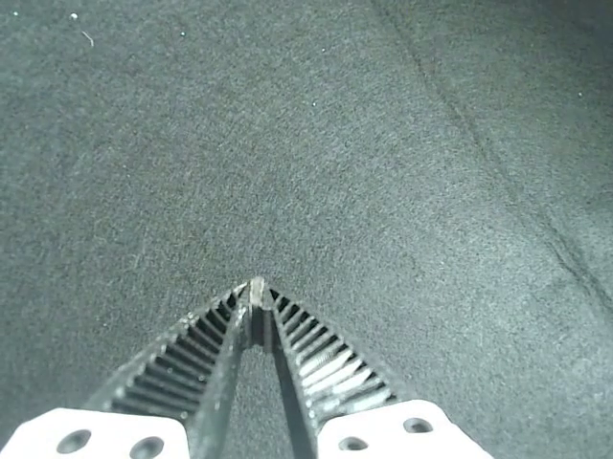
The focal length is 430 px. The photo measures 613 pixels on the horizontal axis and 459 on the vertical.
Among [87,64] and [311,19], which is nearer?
[87,64]

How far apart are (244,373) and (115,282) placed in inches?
2.40

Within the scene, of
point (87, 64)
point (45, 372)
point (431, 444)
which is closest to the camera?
point (431, 444)

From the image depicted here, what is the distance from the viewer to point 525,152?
0.740 ft

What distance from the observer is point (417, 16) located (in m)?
0.251

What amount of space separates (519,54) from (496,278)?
0.466 feet

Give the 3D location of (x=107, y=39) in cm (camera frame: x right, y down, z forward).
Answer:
(-9.6, -9.2, 20.9)

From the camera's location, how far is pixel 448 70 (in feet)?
0.783

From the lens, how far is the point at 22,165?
0.588ft

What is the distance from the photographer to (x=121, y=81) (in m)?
0.201

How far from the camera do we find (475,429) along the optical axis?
168 mm

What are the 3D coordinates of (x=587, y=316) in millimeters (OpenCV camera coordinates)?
(126, 39, 195)

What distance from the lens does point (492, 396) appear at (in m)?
0.175

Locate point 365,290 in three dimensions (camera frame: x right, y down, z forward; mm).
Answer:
(25, 25, 183)

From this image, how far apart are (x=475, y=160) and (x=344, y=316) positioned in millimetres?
108

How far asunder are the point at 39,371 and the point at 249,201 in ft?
0.328

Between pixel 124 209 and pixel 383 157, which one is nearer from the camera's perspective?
pixel 124 209

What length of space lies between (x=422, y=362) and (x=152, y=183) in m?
0.135

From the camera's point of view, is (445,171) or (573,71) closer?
(445,171)

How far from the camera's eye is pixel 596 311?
0.197 metres

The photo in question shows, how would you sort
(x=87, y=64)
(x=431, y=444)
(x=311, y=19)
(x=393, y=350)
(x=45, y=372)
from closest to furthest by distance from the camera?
(x=431, y=444) < (x=45, y=372) < (x=393, y=350) < (x=87, y=64) < (x=311, y=19)

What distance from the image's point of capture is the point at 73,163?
183mm

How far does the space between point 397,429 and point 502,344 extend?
13.1 cm
